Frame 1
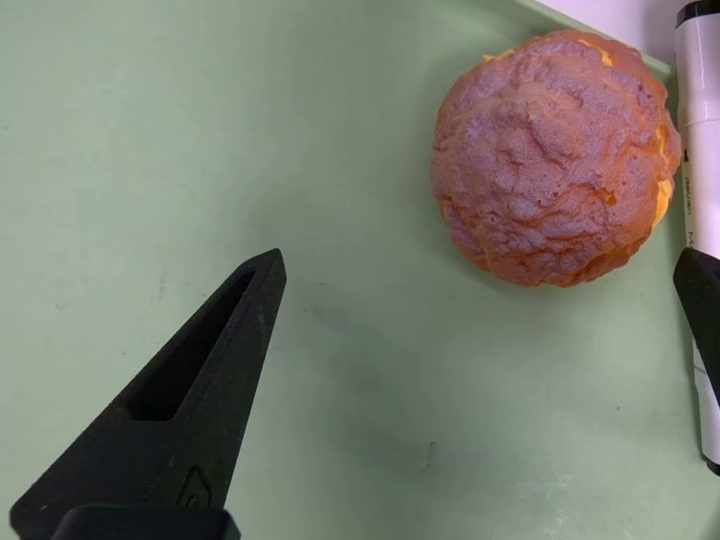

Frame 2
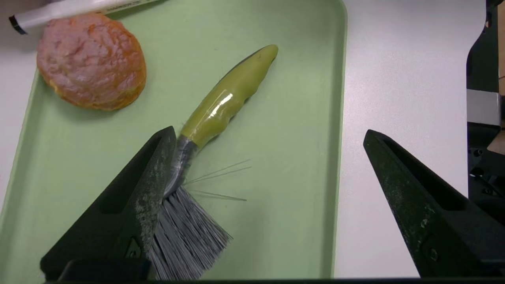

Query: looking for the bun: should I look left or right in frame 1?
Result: right
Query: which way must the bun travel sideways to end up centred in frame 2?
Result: right
